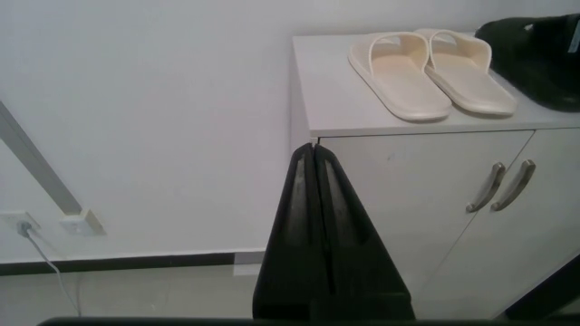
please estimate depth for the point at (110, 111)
Approximately 25.7 inches.
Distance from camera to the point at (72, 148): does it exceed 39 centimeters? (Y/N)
Y.
